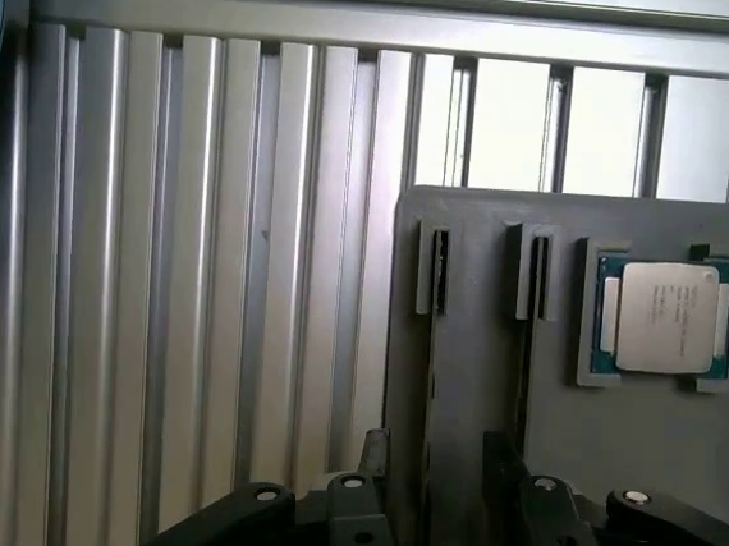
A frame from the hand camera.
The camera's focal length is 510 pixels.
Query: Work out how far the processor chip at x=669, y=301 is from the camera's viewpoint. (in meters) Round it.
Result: About 0.19 meters
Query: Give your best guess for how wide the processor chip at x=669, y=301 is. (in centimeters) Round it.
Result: About 4 centimeters
